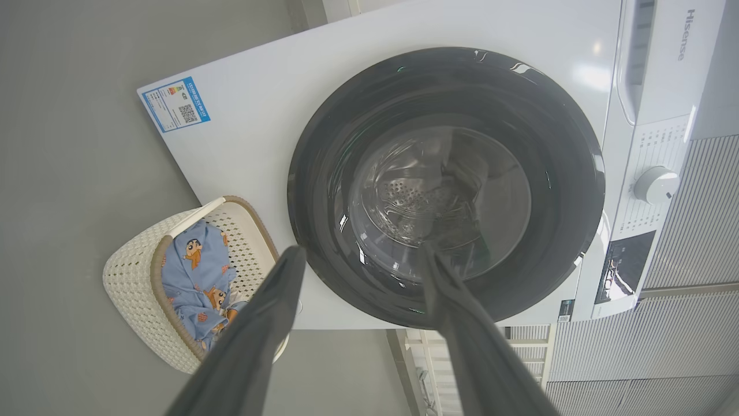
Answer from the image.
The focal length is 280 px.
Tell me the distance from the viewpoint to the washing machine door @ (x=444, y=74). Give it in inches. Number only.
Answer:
13.4
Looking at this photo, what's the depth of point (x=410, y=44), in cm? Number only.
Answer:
35.1
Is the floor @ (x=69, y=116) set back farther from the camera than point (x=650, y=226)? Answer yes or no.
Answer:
no
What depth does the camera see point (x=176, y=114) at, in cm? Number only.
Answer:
44.5
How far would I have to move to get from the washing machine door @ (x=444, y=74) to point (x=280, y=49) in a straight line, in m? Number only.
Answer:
0.217
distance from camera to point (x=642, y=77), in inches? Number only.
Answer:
13.1
